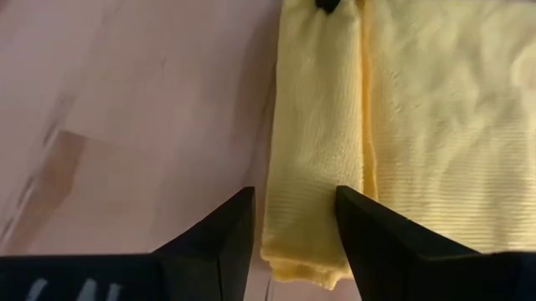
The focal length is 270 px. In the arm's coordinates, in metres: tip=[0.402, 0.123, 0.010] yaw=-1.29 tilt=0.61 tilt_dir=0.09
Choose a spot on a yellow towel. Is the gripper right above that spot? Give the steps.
Yellow towel: at (315, 161)
Spot straight below the gripper: (296, 197)
Error right in the picture ~ 0.008 m
Error up in the picture ~ 0.014 m
Picture right, in the arm's axes = (cos(yaw), sin(yaw)) = (cos(-1.29), sin(-1.29)) = (0.277, -0.961)
Picture up, in the arm's axes = (-sin(yaw), cos(yaw)) = (0.961, 0.277)
Move = error right * picture right + error up * picture up = 0.008 * (0.277, -0.961) + 0.014 * (0.961, 0.277) = (0.016, -0.004) m
New position = tip + move = (0.402, 0.123) + (0.016, -0.004) = (0.418, 0.119) m
Distance to move = sqrt(0.016**2 + (-0.004)**2) = 0.016 m
Lined up (within 0.02 m)? 0.016 < 0.02, so yes
